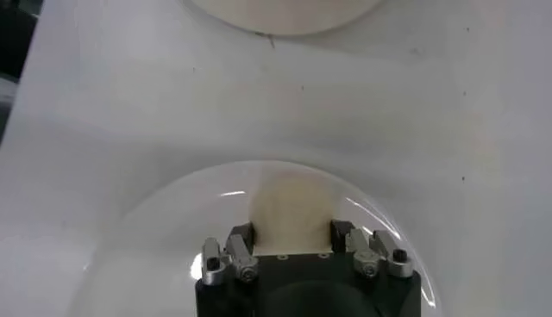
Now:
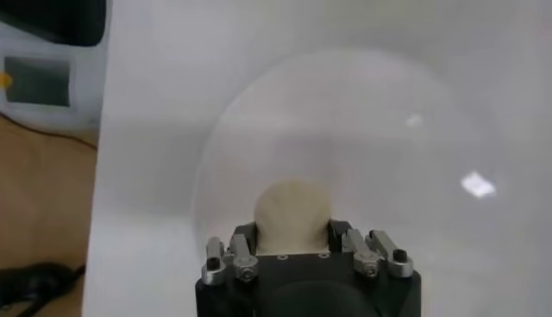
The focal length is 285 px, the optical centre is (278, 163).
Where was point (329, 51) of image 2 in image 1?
[256, 147]
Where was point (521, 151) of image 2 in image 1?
[479, 272]
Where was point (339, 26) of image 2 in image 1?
[270, 120]
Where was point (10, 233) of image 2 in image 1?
out of view
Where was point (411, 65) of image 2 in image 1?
[351, 166]
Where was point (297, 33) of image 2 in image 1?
[221, 126]
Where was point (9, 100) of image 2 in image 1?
out of view
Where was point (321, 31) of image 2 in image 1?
[249, 125]
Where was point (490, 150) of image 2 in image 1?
[441, 270]
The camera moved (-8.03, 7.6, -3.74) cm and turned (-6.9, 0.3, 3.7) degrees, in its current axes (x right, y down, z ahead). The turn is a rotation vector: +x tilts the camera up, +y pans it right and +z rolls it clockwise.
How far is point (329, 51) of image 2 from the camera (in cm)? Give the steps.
In image 1: (256, 147)
Lens distortion: small
With the camera's turn undone = (256, 147) rotated by (6.9, -0.3, -3.7) degrees = (252, 114)
Parallax in x = 252 - 329 = -77 px
Pixels from centre = 252 - 278 = -26 px
Depth = (focal length · move right - pixels from centre · move ahead) / parallax = (285 · (-8.03) - (-26) · (-3.74)) / (-77) = (-2288.55 - 97.24) / (-77) = -2385.79 / (-77) = 31.0 cm
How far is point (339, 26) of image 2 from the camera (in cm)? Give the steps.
In image 1: (270, 120)
Lens distortion: small
With the camera's turn undone = (270, 120) rotated by (6.9, -0.3, -3.7) degrees = (264, 85)
Parallax in x = 264 - 339 = -75 px
Pixels from centre = 264 - 278 = -14 px
Depth = (focal length · move right - pixels from centre · move ahead) / parallax = (285 · (-8.03) - (-14) · (-3.74)) / (-75) = (-2288.55 - 52.36) / (-75) = -2340.91 / (-75) = 31.2 cm
